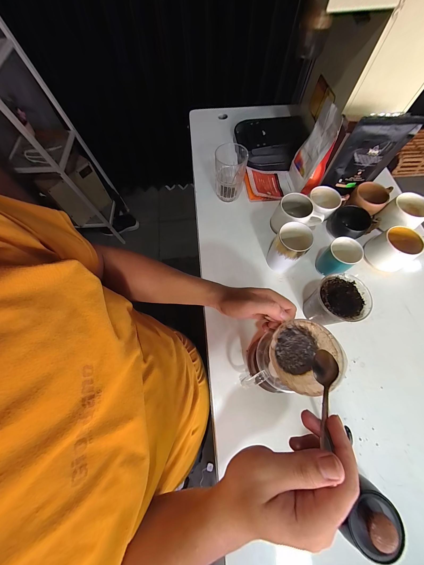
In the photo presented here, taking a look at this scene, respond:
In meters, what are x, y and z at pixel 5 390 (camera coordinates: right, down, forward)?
(-0.131, 0.069, 0.130)

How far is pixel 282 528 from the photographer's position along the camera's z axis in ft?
0.480

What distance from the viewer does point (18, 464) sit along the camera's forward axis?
12.6cm

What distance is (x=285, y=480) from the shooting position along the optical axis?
15.4 centimetres

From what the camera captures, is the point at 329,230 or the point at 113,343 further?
the point at 329,230

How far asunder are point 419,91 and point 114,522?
2.935 ft

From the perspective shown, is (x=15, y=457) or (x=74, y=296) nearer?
(x=15, y=457)

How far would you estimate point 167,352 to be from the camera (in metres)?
0.314

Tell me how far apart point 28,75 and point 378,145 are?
4.660ft

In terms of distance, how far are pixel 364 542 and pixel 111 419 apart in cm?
35.6

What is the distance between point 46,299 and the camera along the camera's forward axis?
16.9 centimetres

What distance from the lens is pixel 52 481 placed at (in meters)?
0.141

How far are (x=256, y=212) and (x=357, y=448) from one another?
55.8 cm

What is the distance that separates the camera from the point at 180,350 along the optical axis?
34.5 centimetres

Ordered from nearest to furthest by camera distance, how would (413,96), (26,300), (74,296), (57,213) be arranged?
1. (26,300)
2. (74,296)
3. (57,213)
4. (413,96)

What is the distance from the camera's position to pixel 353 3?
0.342 meters

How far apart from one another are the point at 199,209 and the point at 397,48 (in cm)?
49.6

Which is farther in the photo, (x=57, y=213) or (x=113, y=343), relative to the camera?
(x=57, y=213)

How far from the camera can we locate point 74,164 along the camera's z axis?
1184mm

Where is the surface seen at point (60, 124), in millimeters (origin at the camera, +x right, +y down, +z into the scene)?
(-822, -858, 1118)

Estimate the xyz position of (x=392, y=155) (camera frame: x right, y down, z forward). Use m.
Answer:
(0.422, -0.297, 0.481)

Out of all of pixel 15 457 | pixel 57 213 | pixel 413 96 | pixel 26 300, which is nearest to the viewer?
pixel 15 457

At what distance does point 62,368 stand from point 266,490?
0.183 meters
